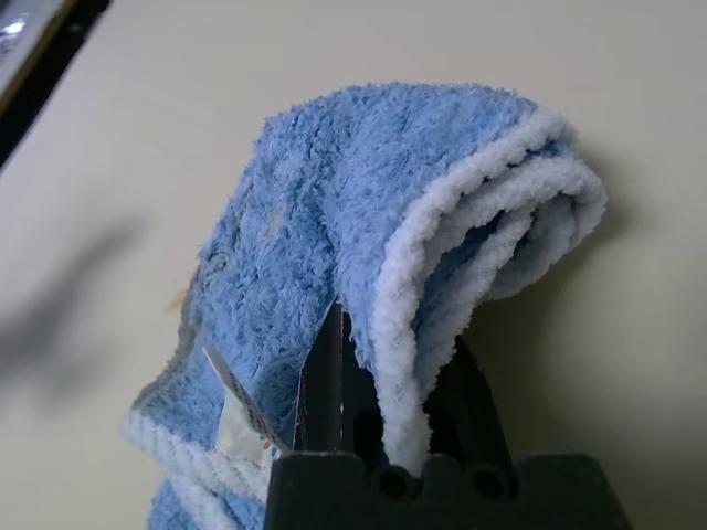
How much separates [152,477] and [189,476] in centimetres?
7.9

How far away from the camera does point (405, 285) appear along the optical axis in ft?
0.24

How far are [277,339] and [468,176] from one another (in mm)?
69

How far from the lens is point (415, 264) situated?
73 millimetres

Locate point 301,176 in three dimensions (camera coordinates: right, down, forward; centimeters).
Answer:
(-1.3, -2.5, 12.5)

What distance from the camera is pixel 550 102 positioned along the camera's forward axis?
0.405 ft

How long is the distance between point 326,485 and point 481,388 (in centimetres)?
3.5

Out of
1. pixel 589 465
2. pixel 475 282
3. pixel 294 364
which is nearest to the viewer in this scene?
pixel 589 465

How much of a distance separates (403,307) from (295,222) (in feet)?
0.19

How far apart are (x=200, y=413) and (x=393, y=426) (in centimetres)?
6.8

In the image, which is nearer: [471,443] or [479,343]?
[471,443]

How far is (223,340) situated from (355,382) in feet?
0.20

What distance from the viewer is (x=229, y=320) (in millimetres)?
127

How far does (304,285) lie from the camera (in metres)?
0.12

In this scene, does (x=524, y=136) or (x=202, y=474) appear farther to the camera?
(x=202, y=474)

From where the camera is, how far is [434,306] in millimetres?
85

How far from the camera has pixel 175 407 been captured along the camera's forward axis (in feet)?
0.40

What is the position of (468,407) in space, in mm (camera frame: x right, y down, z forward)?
(21, 25, 76)

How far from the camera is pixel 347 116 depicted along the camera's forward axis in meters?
0.12

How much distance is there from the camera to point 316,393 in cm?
8.2

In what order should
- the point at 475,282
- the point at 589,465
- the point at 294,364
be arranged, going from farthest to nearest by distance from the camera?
the point at 294,364, the point at 475,282, the point at 589,465

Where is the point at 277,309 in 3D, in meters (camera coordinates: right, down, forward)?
(-0.019, 0.012, 0.120)

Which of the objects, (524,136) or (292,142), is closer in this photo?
(524,136)
